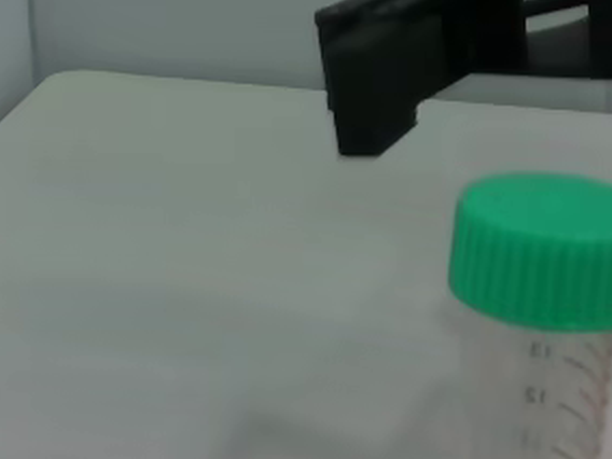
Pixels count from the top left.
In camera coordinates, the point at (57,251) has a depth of 26.8 in.
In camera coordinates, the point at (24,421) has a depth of 21.4 in.
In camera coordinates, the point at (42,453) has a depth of 20.6 in.
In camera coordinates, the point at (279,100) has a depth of 35.0 in.
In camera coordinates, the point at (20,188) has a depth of 29.3 in.
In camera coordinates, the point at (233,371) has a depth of 23.0 in.
